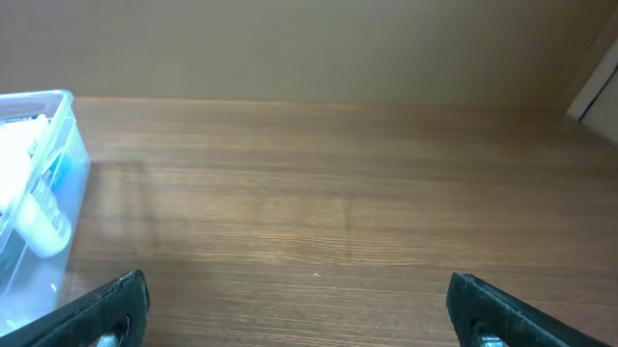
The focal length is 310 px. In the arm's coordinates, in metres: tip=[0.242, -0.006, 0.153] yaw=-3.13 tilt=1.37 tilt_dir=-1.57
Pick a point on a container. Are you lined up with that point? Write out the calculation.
Container: at (43, 154)
Where the gripper would land if lowered vertically: below the image
Offset right in the image ≈ -0.223 m
Offset up in the image ≈ 0.167 m
Image right, in the arm's axes = (cos(yaw), sin(yaw)) = (cos(-3.13), sin(-3.13)) = (-1.000, -0.012)
Image up, in the arm's axes = (-sin(yaw), cos(yaw)) = (0.012, -1.000)
Move = offset right × image right + offset up × image up = -0.223 × (-1.000, -0.012) + 0.167 × (0.012, -1.000) = (0.225, -0.164) m
Goal = tip + move = (0.242, -0.006) + (0.225, -0.164) = (0.467, -0.170) m
Distance to move = √(0.225² + (-0.164)²) = 0.278 m
Lined up (within 0.02 m)? 0.278 ≥ 0.02, so no
